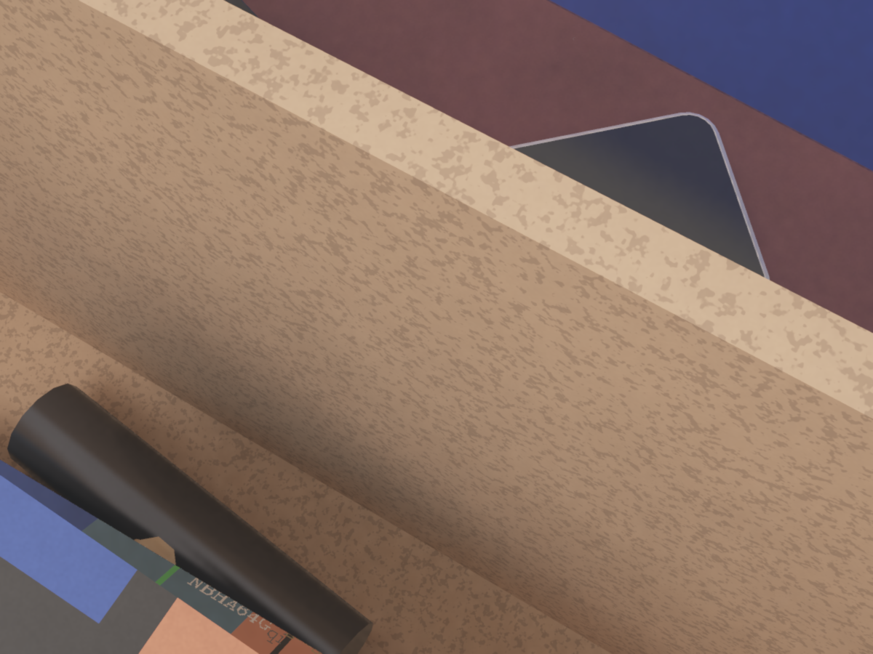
Q: Would you say the surface at column 283, row 256 sits under 0.29 m away from the camera?
A: yes
Q: Can you measure the surface at column 283, row 256 to the surface at column 126, row 234? Give it in metres. Roughly is fine.
A: 0.06 m
Q: Report the depth value at the surface at column 16, row 301. Give it in metres. Roughly is fine.
A: 0.40 m
Q: Which sits closer to the camera, the surface at column 653, row 644 or the surface at column 126, row 234, in this frame?
A: the surface at column 126, row 234
Q: Where along the depth axis is the surface at column 469, row 443, counting from the camera? Give it in metres. Roughly is fine.
A: 0.26 m
Q: Report the depth value at the surface at column 95, row 195. Give it in metres. Roughly is fine.
A: 0.26 m
